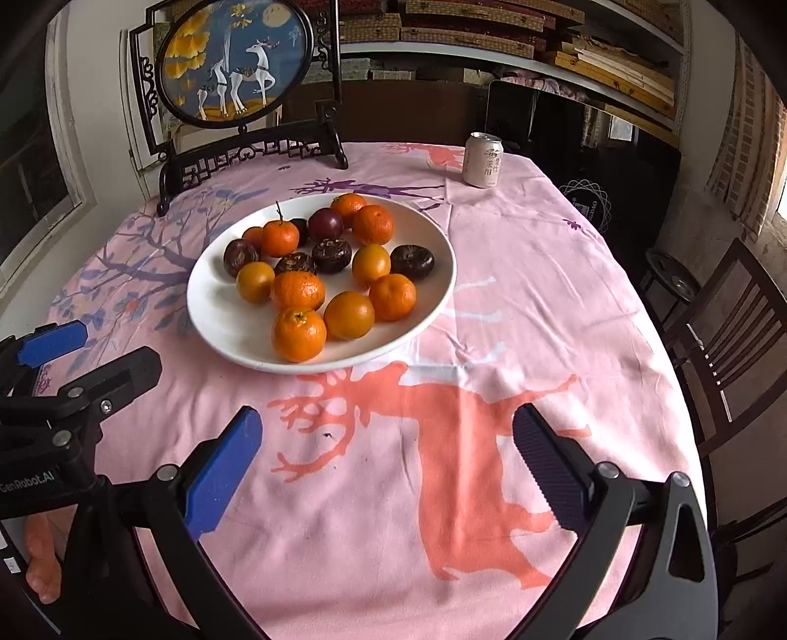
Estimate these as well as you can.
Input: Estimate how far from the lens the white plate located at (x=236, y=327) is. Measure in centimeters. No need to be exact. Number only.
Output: 24
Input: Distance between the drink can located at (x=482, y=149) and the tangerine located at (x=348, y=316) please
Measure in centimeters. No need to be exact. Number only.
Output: 38
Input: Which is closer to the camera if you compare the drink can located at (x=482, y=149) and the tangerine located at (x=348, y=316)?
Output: tangerine
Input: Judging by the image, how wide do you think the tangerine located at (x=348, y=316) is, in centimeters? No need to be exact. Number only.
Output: 4
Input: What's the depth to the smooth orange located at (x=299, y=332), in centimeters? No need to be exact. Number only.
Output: 20
